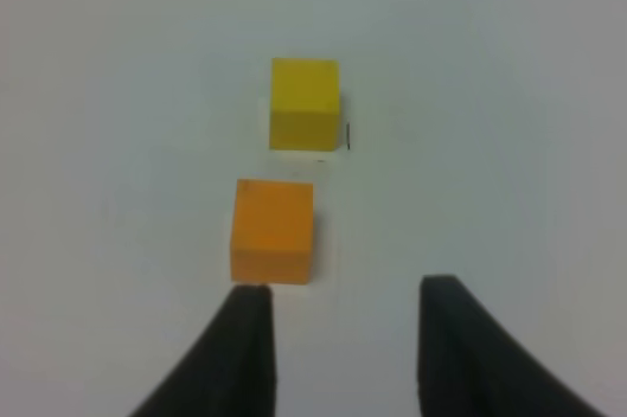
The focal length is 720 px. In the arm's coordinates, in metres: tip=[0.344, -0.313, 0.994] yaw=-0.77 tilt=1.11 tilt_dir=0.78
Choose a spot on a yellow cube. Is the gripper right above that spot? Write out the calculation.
Yellow cube: at (304, 83)
Spot straight below the gripper: below the image
Gap right in the image ≈ 0.007 m
Gap up in the image ≈ 0.247 m
Image right, in the arm's axes = (cos(yaw), sin(yaw)) = (cos(-0.77), sin(-0.77)) = (0.718, -0.696)
Image up, in the arm's axes = (-sin(yaw), cos(yaw)) = (0.696, 0.718)
Move = gap right × image right + gap up × image up = 0.007 × (0.718, -0.696) + 0.247 × (0.696, 0.718) = (0.177, 0.172) m
New position = tip + move = (0.344, -0.313) + (0.177, 0.172) = (0.521, -0.141) m
Length of the move = √(0.177² + 0.172²) = 0.247 m
Lined up (within 0.02 m)? 0.247 ≥ 0.02, so no
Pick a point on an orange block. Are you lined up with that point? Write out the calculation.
Orange block: at (272, 235)
Spot straight below the gripper: below the image
Gap right in the image ≈ -0.010 m
Gap up in the image ≈ 0.144 m
Image right, in the arm's axes = (cos(yaw), sin(yaw)) = (cos(-0.77), sin(-0.77)) = (0.718, -0.696)
Image up, in the arm's axes = (-sin(yaw), cos(yaw)) = (0.696, 0.718)
Move = gap right × image right + gap up × image up = -0.010 × (0.718, -0.696) + 0.144 × (0.696, 0.718) = (0.093, 0.110) m
New position = tip + move = (0.344, -0.313) + (0.093, 0.110) = (0.437, -0.203) m
Length of the move = √(0.093² + 0.110²) = 0.144 m
Lined up (within 0.02 m)? 0.144 ≥ 0.02, so no
